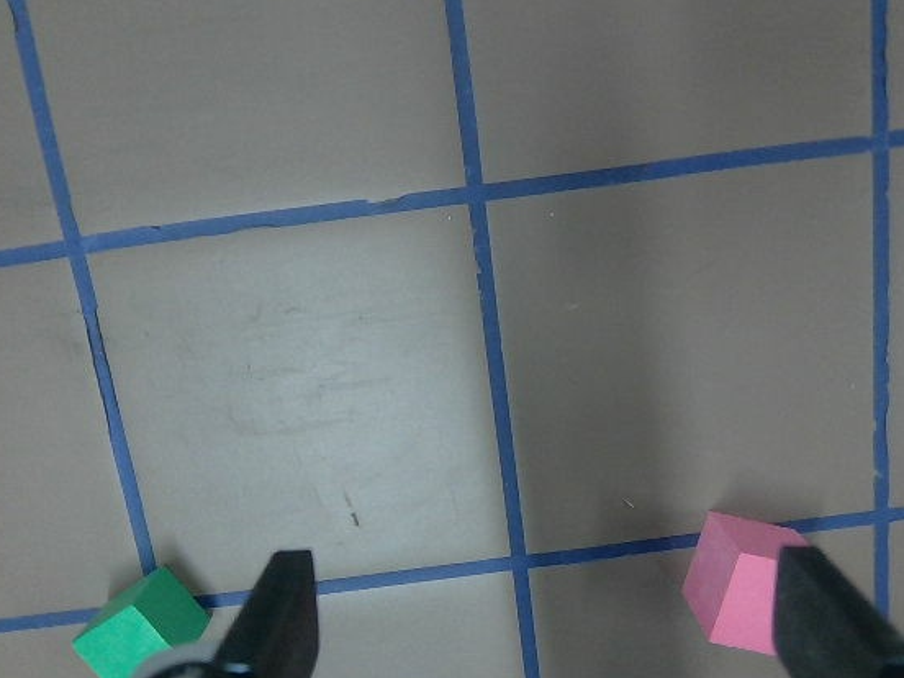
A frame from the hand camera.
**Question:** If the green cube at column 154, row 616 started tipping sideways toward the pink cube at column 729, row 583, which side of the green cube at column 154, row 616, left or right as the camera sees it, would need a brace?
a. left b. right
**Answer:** b

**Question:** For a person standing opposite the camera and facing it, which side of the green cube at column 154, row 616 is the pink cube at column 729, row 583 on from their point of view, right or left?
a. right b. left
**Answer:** b

